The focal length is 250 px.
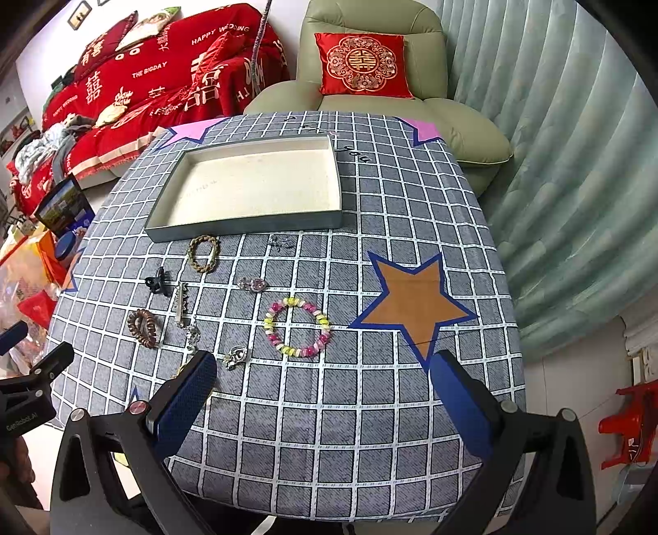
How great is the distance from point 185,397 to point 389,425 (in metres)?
0.21

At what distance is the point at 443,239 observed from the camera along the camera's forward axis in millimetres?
340

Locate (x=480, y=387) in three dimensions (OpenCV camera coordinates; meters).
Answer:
(0.059, 0.039, 0.075)

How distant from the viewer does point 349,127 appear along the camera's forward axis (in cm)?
49.1

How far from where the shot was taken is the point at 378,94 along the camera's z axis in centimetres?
84.5

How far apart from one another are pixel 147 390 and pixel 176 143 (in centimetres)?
56.0

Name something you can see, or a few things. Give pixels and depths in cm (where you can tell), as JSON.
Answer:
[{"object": "red cushion", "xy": [362, 64]}, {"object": "curtain", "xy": [555, 173]}, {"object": "silver hair pin", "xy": [180, 303], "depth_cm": 28.1}, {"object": "brown spiral hair tie", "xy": [143, 327]}, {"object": "braided tan bracelet", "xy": [204, 253]}, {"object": "empty shallow grey box", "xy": [247, 229], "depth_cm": 32.6}]

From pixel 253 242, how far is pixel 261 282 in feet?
0.21

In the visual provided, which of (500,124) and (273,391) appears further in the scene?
(500,124)

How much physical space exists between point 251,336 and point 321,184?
0.26 meters

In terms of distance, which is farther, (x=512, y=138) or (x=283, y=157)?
(x=512, y=138)

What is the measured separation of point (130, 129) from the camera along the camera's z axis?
84.2 centimetres

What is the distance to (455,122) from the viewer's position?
0.71 metres

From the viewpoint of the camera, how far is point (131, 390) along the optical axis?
0.23m

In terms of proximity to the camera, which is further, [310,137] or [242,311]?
[310,137]

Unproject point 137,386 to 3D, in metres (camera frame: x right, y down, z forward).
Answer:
(-0.225, 0.127, 0.229)

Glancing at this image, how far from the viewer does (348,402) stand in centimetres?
23.5

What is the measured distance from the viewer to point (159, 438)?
57mm
